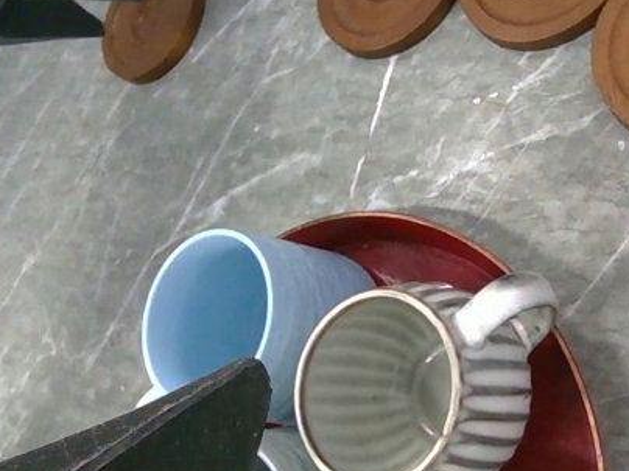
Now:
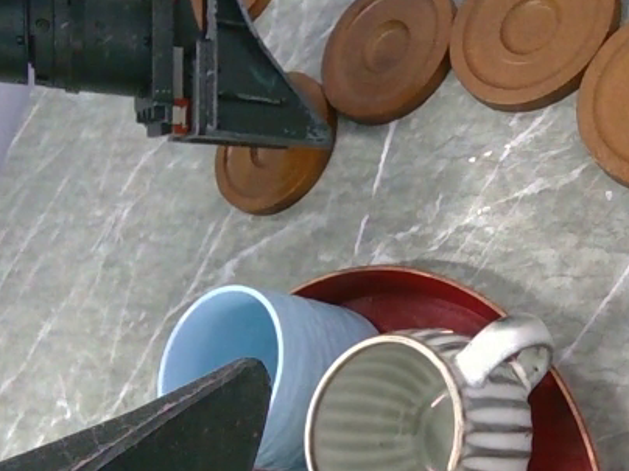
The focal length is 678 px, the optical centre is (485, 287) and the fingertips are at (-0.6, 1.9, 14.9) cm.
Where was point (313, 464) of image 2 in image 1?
[303, 419]
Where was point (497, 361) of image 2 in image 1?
[498, 322]
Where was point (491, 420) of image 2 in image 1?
[490, 383]
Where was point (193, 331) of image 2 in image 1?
[179, 276]
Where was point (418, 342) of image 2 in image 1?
[415, 299]
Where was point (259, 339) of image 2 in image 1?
[247, 287]
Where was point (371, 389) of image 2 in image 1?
[364, 342]
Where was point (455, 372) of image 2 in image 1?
[453, 331]
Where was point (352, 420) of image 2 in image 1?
[344, 373]
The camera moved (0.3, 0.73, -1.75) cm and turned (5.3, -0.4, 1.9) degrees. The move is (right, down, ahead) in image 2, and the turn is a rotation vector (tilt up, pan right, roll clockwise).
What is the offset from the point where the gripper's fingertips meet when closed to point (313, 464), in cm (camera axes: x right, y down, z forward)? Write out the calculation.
Same point in image 1: (303, 419)
Lens distortion: small
Corrected for the turn = (303, 419) rotated by (-5.3, 0.4, -1.9) degrees = (310, 491)
Shift in y = 491 - 464 = 27 px
Pixels from centre = 491 - 287 = 204 px
Depth = (focal length · move down - pixels from centre · move ahead) / shift = (678 · 0.73 - 204 · (-1.75)) / 27 = (494.94 - (-357)) / 27 = 851.94 / 27 = 31.6 cm
Right of the camera = (x - centre x) · depth / focal length = (313 - 485) · 31.6 / 678 = -8.0 cm
Down from the camera = (y - centre y) · depth / focal length = (464 - 287) · 31.6 / 678 = 8.2 cm
Offset = (right, down, depth) - fingertips = (-8.0, 8.2, 31.6) - (-0.6, 1.9, 14.9) = (-7.4, 6.3, 16.7) cm
Between the fingers? no
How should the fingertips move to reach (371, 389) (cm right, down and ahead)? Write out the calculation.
Same point in image 1: (364, 342)
Lens distortion: small
Corrected for the turn = (364, 342) rotated by (-5.3, 0.4, -1.9) degrees = (370, 410)
Shift in y = 410 - 389 = 21 px
Pixels from centre = 410 - 287 = 123 px
Depth = (focal length · move down - pixels from centre · move ahead) / shift = (678 · 0.73 - 123 · (-1.75)) / 21 = (494.94 - (-215.25)) / 21 = 710.19 / 21 = 33.8 cm
Right of the camera = (x - centre x) · depth / focal length = (371 - 485) · 33.8 / 678 = -5.7 cm
Down from the camera = (y - centre y) · depth / focal length = (389 - 287) · 33.8 / 678 = 5.1 cm
Offset = (right, down, depth) - fingertips = (-5.7, 5.1, 33.8) - (-0.6, 1.9, 14.9) = (-5.1, 3.2, 18.9) cm
Between the fingers? no
